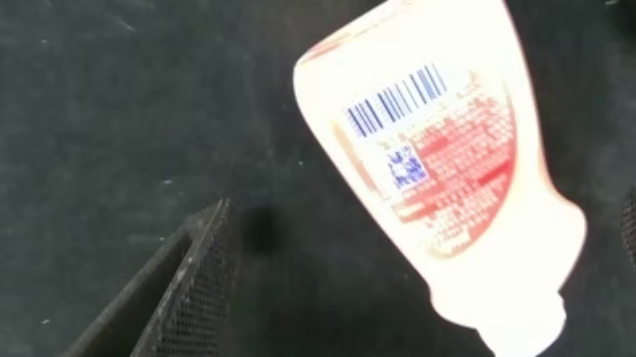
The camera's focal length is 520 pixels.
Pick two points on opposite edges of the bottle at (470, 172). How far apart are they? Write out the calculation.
Actual size ~ 4.5 cm
Edges: (382, 227), (538, 130)
Apparent size = sqrt((538 - 382)**2 + (227 - 130)**2) = 184 px
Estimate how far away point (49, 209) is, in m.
0.141
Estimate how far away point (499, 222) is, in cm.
13.4
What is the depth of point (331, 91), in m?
0.111
